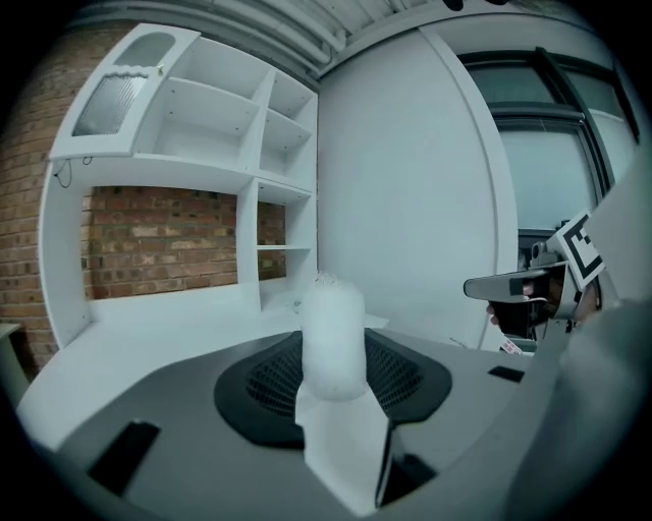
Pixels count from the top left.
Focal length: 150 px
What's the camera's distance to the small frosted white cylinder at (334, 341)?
Approximately 0.082 metres.
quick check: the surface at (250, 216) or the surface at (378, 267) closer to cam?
The surface at (250, 216).
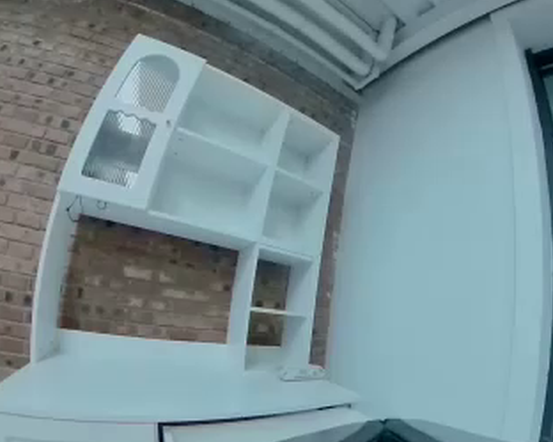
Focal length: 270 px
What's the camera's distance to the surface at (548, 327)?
Approximately 0.537 metres.
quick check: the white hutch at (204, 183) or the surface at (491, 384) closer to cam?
The surface at (491, 384).
